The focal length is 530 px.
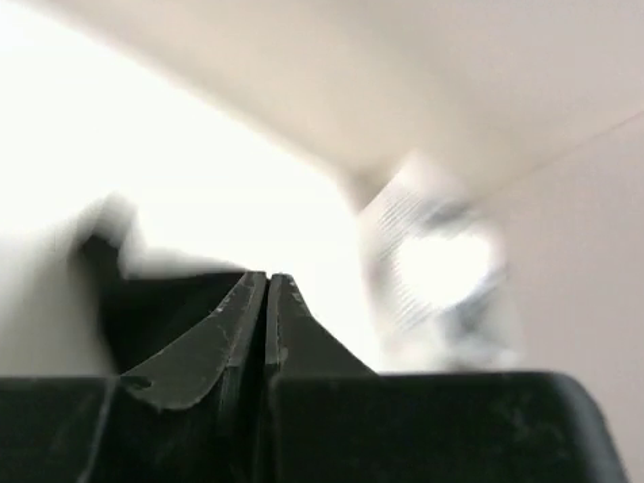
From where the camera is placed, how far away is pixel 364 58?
73.9 cm

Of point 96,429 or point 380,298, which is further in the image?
point 380,298

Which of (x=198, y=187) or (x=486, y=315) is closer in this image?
(x=198, y=187)

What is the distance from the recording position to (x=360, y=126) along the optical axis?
863 mm

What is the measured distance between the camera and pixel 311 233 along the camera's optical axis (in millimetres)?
768

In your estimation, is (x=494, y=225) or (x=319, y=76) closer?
(x=319, y=76)

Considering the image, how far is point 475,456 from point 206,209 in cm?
61.0

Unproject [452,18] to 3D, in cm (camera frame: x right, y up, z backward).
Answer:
(17.2, 29.5, -69.9)

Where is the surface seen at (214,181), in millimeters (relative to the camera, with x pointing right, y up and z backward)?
(-135, 75, -653)

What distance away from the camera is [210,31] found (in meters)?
0.66

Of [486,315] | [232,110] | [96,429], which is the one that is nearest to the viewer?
[96,429]

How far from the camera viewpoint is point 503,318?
0.96 m

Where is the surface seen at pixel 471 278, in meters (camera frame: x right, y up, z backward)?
(0.257, -0.063, -0.936)

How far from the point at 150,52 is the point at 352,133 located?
13.81 inches

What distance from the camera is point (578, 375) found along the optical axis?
0.87 metres

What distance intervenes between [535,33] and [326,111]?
311mm

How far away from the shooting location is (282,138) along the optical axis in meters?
0.82

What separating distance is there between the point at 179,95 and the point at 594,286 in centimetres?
71.6

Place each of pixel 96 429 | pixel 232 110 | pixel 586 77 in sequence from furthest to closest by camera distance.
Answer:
pixel 586 77
pixel 232 110
pixel 96 429

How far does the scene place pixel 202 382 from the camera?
7.3 centimetres

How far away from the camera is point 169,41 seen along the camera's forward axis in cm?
66.7

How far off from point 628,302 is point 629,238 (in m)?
0.10

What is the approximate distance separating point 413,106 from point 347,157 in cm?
15.0
